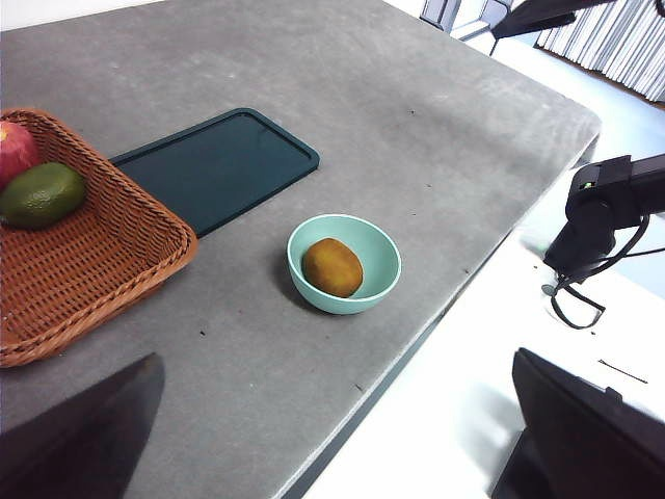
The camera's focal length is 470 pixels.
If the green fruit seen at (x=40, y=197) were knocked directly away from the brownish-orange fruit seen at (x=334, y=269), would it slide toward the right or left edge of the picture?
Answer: Left.
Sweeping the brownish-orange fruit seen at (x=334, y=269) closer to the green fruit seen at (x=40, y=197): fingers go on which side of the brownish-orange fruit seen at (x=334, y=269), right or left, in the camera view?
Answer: Right.
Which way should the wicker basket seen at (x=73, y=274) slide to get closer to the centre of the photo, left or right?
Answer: Right.
